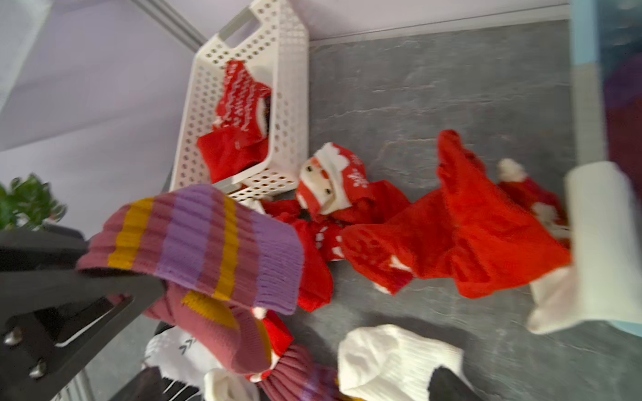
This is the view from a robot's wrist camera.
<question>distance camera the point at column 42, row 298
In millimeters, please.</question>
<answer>Around 121 millimeters.</answer>
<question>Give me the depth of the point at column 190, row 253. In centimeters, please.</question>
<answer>Depth: 14.9 centimeters.</answer>
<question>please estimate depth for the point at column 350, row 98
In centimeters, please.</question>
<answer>41.7 centimeters.</answer>
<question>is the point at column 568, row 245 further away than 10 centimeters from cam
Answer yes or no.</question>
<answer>yes</answer>
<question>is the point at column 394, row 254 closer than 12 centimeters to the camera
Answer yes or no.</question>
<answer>no</answer>
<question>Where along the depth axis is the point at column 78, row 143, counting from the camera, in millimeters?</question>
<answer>Estimated at 569 millimeters.</answer>
